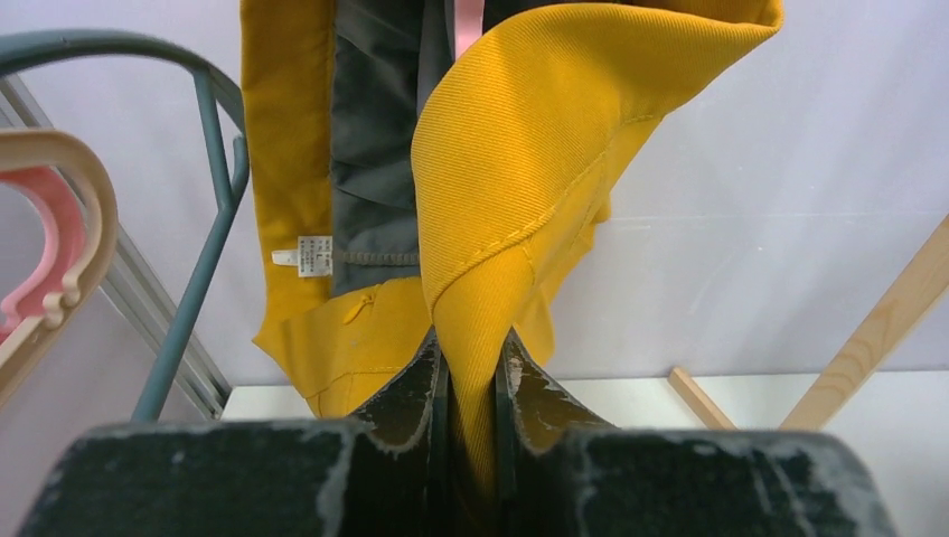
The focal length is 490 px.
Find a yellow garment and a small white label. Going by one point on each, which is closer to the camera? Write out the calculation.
Yellow garment: at (548, 105), depth ≈ 10.9 cm
Small white label: at (315, 246), depth ≈ 23.7 cm
Depths: 10.9 < 23.7
Closer: yellow garment
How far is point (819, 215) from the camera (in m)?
0.435
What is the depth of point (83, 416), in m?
0.430
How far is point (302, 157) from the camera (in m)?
0.220
